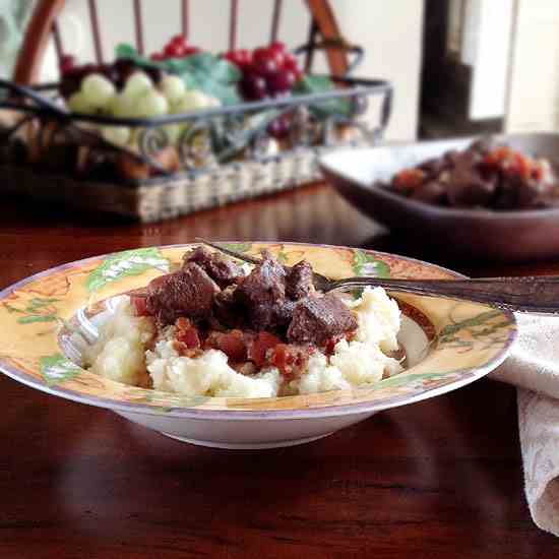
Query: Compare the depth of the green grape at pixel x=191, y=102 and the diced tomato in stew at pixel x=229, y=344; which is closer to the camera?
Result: The diced tomato in stew, it seems.
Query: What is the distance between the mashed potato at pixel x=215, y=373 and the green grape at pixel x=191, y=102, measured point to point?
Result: It comes to 0.456 meters.
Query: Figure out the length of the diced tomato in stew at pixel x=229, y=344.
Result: 0.018 meters or so.
